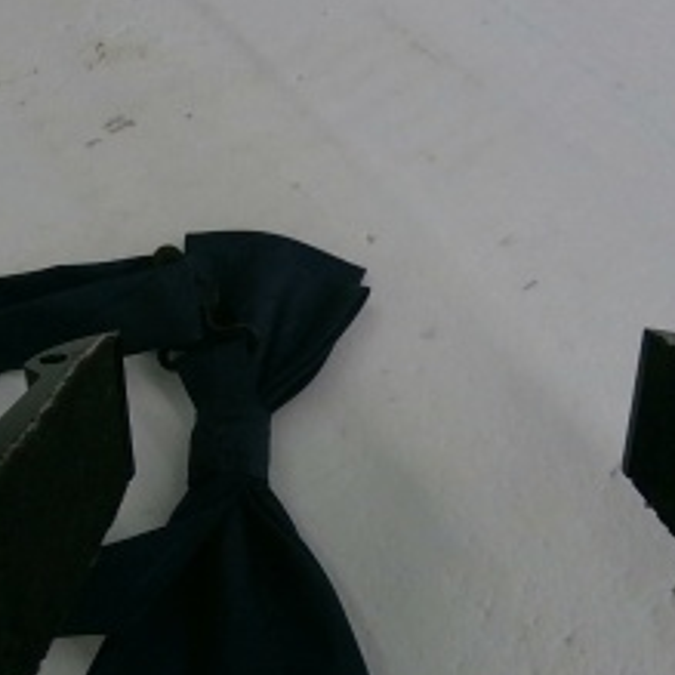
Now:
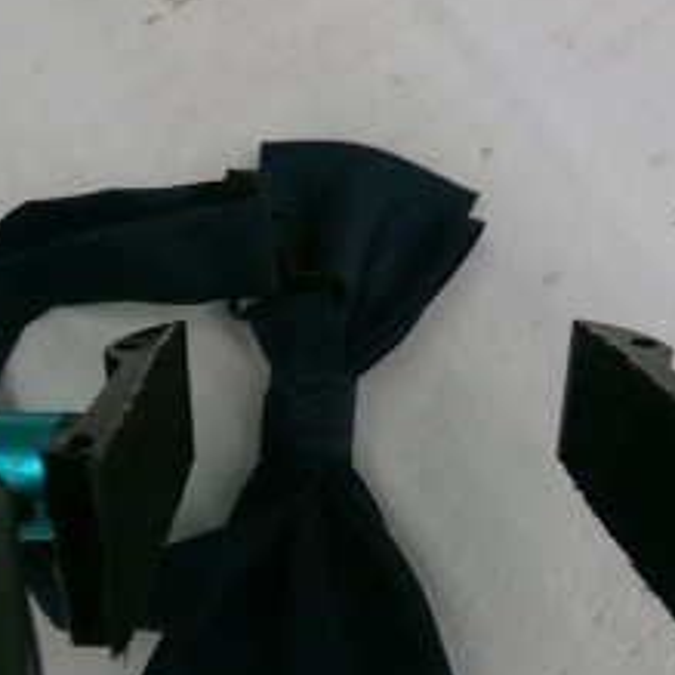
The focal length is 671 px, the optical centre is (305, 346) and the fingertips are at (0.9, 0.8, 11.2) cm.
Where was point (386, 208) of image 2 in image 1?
[291, 279]
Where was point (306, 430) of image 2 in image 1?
[227, 454]
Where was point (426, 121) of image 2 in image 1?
[322, 216]
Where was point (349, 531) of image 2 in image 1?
[268, 537]
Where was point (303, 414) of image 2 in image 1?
[224, 440]
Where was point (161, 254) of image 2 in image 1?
[101, 317]
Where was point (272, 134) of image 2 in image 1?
[194, 227]
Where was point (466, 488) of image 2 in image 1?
[370, 509]
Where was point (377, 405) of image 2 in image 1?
[289, 441]
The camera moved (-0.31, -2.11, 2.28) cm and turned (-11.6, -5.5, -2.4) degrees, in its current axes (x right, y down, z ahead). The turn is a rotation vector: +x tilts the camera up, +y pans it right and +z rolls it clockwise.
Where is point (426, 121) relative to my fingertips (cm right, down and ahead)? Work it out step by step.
Same point in image 1: (322, 216)
Lens distortion: small
With the camera's turn undone = (322, 216) rotated by (11.6, 5.5, 2.4) degrees = (399, 68)
Parallax in y = 68 - 121 = -53 px
Pixels from centre = 68 - 346 = -278 px
Depth = (focal length × move down - pixels from centre × move ahead) / parallax = (671 × (-2.11) - (-278) × 2.28) / (-53) = (-1415.81 - (-633.84)) / (-53) = -781.97 / (-53) = 14.8 cm
Right of the camera = (x - centre x) × depth / focal length = (426 - 305) × 14.8 / 671 = 2.7 cm
Down from the camera = (y - centre y) × depth / focal length = (121 - 346) × 14.8 / 671 = -5.0 cm
Offset = (right, down, depth) - fingertips = (2.7, -5.0, 14.8) - (0.9, 0.8, 11.2) = (1.8, -5.8, 3.6) cm
Between the fingers? no
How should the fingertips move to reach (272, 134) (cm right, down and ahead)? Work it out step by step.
Same point in image 1: (194, 227)
Lens distortion: small
With the camera's turn undone = (194, 227) rotated by (11.6, 5.5, 2.4) degrees = (263, 78)
Parallax in y = 78 - 134 = -56 px
Pixels from centre = 78 - 346 = -268 px
Depth = (focal length × move down - pixels from centre × move ahead) / parallax = (671 × (-2.11) - (-268) × 2.28) / (-56) = (-1415.81 - (-611.04)) / (-56) = -804.77 / (-56) = 14.4 cm
Right of the camera = (x - centre x) × depth / focal length = (272 - 305) × 14.4 / 671 = -0.7 cm
Down from the camera = (y - centre y) × depth / focal length = (134 - 346) × 14.4 / 671 = -4.5 cm
Offset = (right, down, depth) - fingertips = (-0.7, -4.5, 14.4) - (0.9, 0.8, 11.2) = (-1.6, -5.3, 3.2) cm
Between the fingers? no
